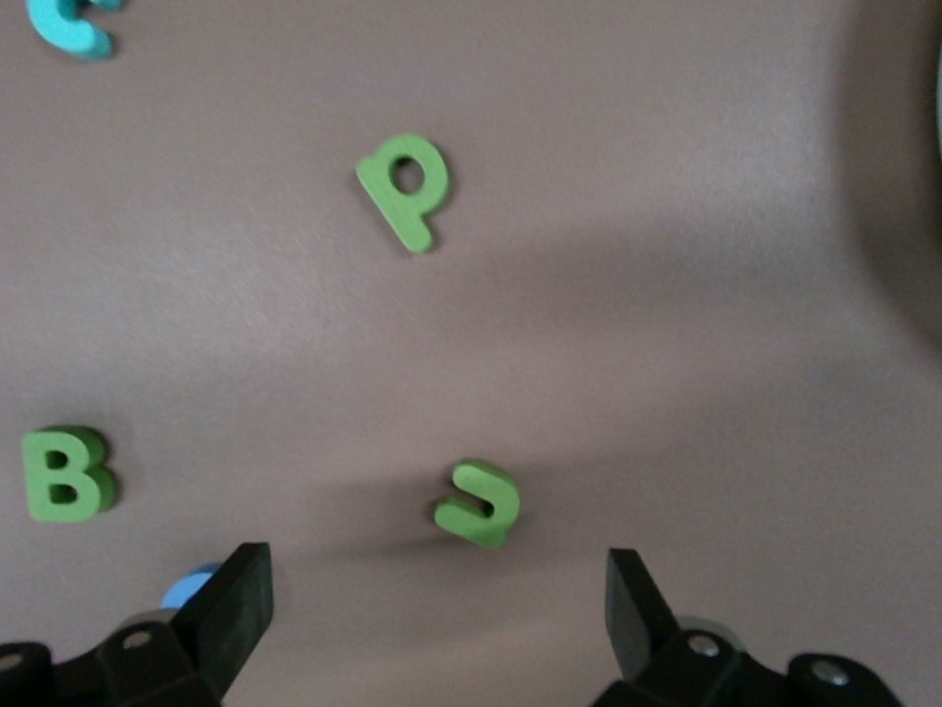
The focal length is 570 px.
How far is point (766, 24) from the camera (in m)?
0.170
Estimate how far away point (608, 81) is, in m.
0.173
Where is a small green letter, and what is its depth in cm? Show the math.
Location: (404, 209)
Opposite edges: (383, 212), (447, 168)
Size in the image = √((447 − 383)² + (212 − 168)²) = 78 px
Physical size ≈ 2.3 cm
Depth = focal length × physical size ÷ size in the image = 570 × 2.3 ÷ 78 = 16.8 cm
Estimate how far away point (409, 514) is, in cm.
19.3
